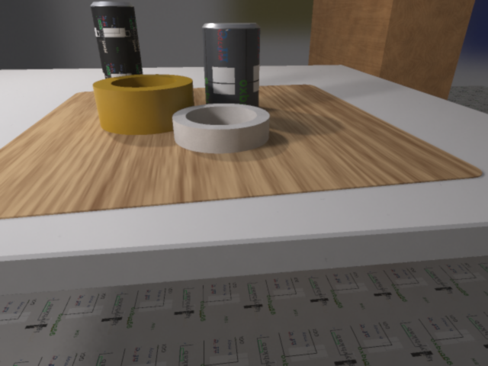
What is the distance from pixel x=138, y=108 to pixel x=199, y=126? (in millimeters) 84 mm
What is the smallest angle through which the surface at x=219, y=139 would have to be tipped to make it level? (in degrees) 90 degrees
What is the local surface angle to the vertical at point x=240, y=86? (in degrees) 0 degrees
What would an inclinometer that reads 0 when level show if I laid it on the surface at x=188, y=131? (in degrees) 90 degrees
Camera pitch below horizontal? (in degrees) 27 degrees
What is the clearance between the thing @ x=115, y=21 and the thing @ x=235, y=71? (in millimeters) 91 mm
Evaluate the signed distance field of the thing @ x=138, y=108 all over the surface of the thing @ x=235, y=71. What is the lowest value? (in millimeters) 23 mm
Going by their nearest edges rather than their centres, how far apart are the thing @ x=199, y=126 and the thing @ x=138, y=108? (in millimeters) 5 mm
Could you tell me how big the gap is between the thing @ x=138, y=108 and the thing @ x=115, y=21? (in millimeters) 6 mm
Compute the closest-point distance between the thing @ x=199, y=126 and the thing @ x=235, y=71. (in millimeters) 29 mm
